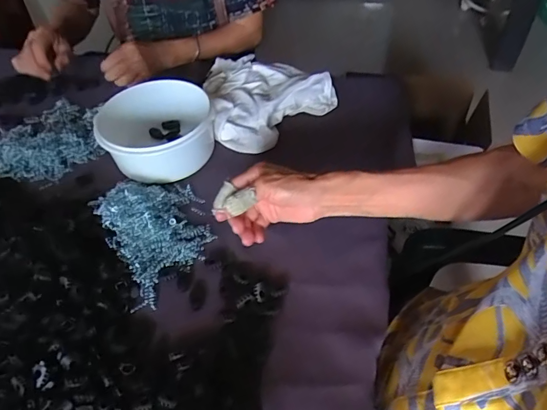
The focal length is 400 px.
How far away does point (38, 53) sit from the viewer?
2.220 feet

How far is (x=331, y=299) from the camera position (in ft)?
1.463

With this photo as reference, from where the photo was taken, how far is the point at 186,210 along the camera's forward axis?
541 mm

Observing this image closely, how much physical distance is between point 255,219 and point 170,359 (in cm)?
18.2

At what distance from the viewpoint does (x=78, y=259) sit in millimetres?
458

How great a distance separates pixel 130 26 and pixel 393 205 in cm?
68.3

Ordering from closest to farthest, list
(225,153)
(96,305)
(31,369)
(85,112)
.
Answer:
(31,369) < (96,305) < (225,153) < (85,112)

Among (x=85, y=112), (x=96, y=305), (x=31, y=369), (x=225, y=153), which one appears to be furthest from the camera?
(x=85, y=112)

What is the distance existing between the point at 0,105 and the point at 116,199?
38.8 cm

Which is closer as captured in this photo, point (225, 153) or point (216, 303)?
point (216, 303)

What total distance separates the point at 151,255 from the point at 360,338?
0.844ft

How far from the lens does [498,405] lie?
275 millimetres

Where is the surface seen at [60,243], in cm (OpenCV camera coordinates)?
(-24.8, 4.4, 47.1)

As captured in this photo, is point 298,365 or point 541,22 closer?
point 298,365

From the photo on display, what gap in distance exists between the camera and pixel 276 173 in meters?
0.442

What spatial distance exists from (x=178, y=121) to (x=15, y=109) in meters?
0.308

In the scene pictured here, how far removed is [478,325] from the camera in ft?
1.036

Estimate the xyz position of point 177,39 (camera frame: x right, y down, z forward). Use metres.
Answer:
(-0.186, -0.321, 0.782)

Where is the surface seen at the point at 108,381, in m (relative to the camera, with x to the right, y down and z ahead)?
(-0.156, 0.168, 0.384)

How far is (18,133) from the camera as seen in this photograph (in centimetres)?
66.0

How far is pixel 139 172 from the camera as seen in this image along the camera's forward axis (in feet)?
1.811

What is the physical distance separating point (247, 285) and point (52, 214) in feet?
0.897

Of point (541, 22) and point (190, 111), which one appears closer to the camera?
point (190, 111)
